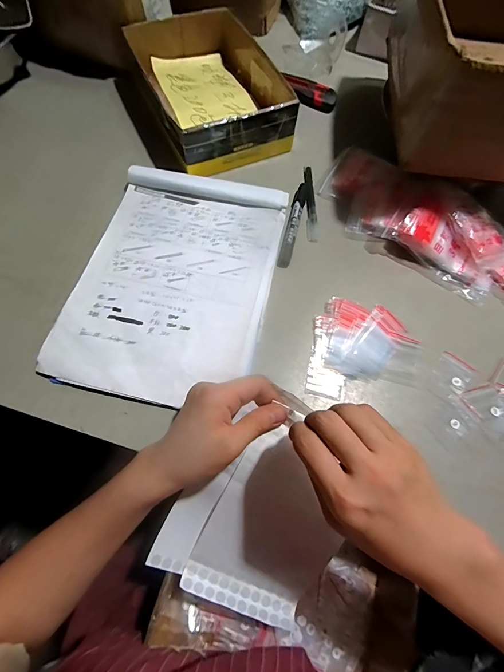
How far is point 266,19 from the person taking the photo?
0.609m

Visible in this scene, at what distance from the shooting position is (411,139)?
1.263 feet

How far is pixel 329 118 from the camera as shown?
1.788 ft

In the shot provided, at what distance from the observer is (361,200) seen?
46.8 cm

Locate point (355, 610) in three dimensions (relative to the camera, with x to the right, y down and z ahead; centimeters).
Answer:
(12.1, 32.2, 39.7)

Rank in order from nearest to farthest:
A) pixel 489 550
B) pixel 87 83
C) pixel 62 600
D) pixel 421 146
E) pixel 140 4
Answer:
1. pixel 489 550
2. pixel 62 600
3. pixel 421 146
4. pixel 140 4
5. pixel 87 83

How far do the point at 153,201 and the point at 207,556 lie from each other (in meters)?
0.435

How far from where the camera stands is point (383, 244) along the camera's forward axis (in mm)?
461

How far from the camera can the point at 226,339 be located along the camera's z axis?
0.388m

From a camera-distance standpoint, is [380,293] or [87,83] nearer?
[380,293]

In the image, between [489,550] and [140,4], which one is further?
[140,4]

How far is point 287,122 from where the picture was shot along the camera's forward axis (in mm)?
471

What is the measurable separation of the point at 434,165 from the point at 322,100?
0.828ft

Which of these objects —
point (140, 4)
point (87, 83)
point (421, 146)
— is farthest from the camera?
point (87, 83)

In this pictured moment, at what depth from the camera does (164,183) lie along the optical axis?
0.467m

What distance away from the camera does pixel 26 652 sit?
0.950ft

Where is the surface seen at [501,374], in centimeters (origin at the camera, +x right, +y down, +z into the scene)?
(29.1, 4.5, 39.4)

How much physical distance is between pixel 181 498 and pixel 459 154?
0.492 m

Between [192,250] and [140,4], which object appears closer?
[192,250]

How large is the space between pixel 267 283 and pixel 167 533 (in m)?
0.296

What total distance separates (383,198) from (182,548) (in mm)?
485

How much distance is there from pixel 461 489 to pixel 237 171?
1.630 feet

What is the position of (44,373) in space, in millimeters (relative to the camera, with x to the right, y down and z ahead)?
(-221, 40, 361)
